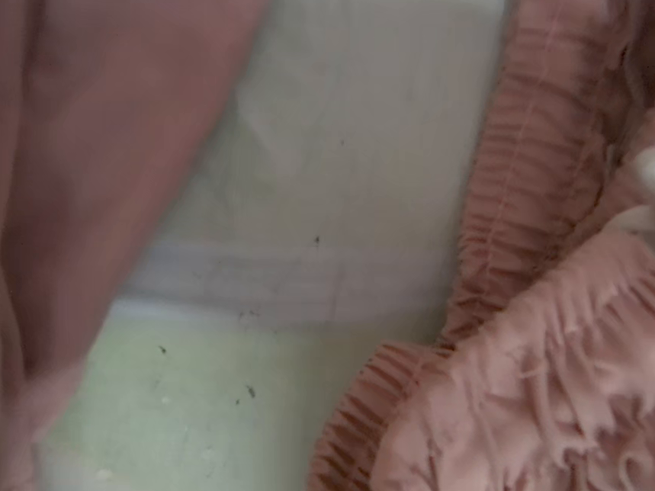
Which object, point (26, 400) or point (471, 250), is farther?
point (471, 250)

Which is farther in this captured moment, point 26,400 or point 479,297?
point 479,297

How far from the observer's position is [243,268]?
0.412 ft

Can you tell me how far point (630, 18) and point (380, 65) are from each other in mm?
63

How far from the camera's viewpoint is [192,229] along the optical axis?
0.122 meters

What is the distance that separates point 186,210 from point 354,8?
5.8 cm

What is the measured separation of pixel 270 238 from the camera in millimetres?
126

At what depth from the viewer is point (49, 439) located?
0.400 feet

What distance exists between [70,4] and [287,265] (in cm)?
6.3

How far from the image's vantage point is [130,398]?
0.408 ft

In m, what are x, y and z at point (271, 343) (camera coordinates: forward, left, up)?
(0.130, 0.013, -0.023)

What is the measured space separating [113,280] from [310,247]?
0.143 feet

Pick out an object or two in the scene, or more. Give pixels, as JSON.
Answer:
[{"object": "waistband", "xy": [457, 365]}]

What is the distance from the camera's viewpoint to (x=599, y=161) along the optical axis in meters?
0.129

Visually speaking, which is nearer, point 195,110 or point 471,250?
point 195,110

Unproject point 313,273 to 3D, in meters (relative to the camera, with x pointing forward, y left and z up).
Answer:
(0.129, 0.003, -0.007)

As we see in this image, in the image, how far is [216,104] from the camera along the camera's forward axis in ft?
0.378

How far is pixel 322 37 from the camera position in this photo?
12.3cm
